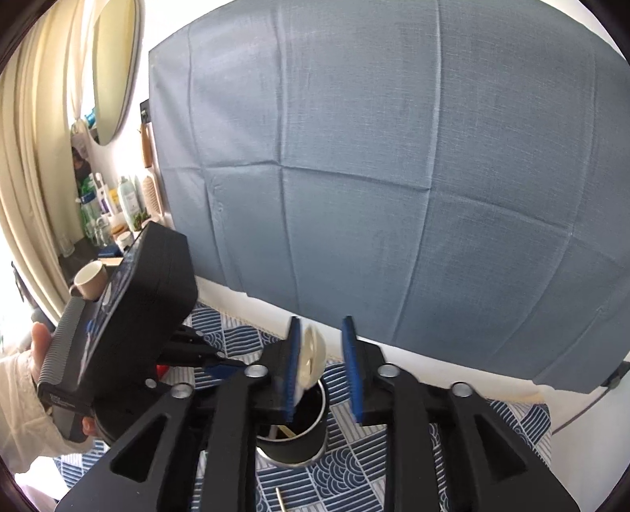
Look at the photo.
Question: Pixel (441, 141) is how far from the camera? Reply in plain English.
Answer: I'd estimate 0.230 m.

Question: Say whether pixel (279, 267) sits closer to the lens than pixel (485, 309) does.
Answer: No

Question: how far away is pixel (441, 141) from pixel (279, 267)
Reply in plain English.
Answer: About 0.341 m, straight-line.

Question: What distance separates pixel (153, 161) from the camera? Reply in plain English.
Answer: About 0.489 m from the camera.

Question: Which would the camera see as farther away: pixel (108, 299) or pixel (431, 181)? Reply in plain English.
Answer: Pixel (431, 181) is deeper.

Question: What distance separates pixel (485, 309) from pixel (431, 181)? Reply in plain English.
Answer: Around 0.208 m, point to point.

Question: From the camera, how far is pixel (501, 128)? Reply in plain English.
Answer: 0.185 m.

